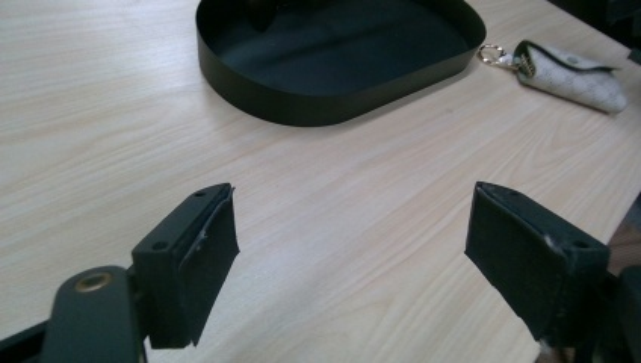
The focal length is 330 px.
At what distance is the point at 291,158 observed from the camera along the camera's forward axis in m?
0.216

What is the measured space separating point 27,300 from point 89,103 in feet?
0.399

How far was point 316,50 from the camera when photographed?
29.0cm

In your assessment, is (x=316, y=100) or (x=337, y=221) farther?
(x=316, y=100)

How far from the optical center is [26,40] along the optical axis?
225mm

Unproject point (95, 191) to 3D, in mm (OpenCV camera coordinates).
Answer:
(-120, 5, 174)

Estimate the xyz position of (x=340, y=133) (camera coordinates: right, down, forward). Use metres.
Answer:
(0.015, -0.035, 0.239)

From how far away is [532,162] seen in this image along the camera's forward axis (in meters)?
0.268

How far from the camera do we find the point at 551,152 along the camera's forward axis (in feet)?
0.928

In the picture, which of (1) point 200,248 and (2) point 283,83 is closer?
(1) point 200,248

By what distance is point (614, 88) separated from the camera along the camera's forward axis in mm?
336

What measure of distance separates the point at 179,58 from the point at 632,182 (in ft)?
1.282

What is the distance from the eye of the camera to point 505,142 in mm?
276

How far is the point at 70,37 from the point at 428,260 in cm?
29.1

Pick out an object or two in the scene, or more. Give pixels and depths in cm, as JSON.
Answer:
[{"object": "tray", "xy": [333, 106], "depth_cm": 22.5}, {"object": "pouch", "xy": [570, 71], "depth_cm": 32.7}]

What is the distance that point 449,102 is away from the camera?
293 millimetres

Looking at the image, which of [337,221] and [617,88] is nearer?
[337,221]

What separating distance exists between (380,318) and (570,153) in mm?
244
